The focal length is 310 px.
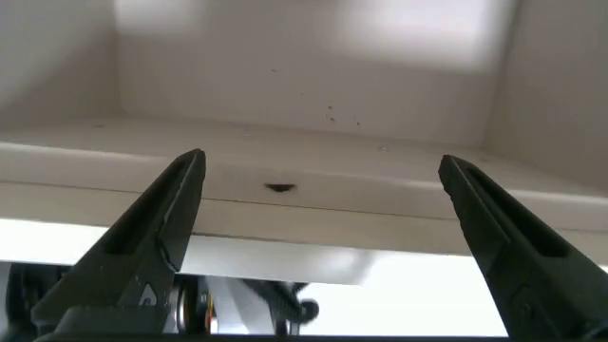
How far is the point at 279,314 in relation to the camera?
0.49m
